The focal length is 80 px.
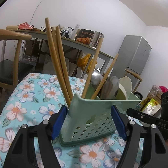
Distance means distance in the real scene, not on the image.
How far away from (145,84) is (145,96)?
33.7 centimetres

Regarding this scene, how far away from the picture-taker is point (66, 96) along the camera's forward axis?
10.8 centimetres

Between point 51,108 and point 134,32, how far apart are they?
287.7 centimetres

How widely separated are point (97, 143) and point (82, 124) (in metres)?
0.12

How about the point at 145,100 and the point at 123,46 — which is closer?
the point at 145,100

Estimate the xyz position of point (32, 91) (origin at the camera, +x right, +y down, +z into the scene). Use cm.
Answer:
(-19.2, 2.4, 24.9)

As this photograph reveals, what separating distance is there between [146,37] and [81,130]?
126.65 inches

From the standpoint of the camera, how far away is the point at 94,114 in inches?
4.39

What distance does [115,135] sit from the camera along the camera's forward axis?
0.21 m

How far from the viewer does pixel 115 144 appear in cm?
17.6

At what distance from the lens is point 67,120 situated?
11.7 centimetres

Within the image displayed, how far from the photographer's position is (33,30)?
41.9cm

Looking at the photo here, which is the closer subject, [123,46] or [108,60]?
[108,60]

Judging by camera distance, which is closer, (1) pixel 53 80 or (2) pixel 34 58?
(1) pixel 53 80

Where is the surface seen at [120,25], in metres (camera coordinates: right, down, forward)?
(0.976, -1.674, 1.609)

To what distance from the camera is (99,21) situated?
1.52 m

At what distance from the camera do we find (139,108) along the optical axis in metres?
1.58
